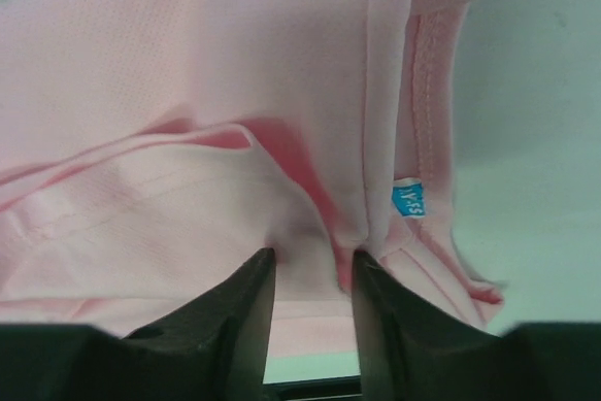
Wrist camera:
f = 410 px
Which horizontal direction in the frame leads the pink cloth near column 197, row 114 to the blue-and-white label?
right
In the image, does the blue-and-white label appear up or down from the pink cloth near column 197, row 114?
down
